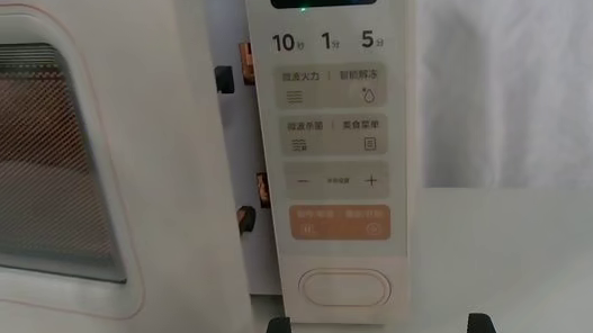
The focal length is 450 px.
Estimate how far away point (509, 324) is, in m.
0.302
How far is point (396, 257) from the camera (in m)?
0.266
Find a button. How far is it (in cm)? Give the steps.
Pixel: (365, 288)
Opposite edges: (299, 288), (389, 288)
Size in pixels = 389 - 299 = 90 px
Physical size ≈ 5.7 cm
Depth = focal length * physical size / size in pixels = 450 * 5.7 / 90 = 28.5 cm
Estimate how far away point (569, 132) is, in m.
0.557
